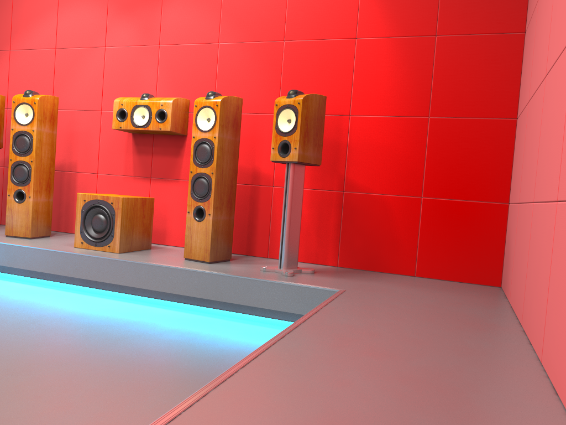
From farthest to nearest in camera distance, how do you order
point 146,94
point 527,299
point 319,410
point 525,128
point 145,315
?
point 146,94
point 145,315
point 525,128
point 527,299
point 319,410

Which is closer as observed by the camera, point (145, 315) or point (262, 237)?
point (145, 315)

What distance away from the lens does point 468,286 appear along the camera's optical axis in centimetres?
286

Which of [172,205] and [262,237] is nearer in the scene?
[262,237]

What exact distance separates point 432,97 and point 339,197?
0.85m

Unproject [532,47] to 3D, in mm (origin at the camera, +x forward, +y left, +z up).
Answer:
(2480, -1260, 835)

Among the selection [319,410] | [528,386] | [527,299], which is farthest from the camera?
[527,299]

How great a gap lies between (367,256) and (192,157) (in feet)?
4.21

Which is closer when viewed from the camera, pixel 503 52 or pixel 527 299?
pixel 527 299

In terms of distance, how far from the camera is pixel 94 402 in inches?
61.9

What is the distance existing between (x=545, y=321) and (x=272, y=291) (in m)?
1.37

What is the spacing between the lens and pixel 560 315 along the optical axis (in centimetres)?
131

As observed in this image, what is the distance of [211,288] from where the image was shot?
2684 mm

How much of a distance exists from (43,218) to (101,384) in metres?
2.25

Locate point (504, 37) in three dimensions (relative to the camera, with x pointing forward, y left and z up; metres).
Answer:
(2.90, -1.31, 1.03)

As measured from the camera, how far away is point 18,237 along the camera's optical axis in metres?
3.48

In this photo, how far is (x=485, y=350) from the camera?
5.27 ft

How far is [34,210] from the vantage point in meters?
3.47

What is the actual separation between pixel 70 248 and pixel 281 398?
2471 millimetres

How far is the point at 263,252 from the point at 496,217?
1514 millimetres

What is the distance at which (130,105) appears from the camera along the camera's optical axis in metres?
3.52

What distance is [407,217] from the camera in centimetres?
310

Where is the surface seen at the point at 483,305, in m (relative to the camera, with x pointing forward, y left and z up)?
(2.35, -0.96, -0.44)
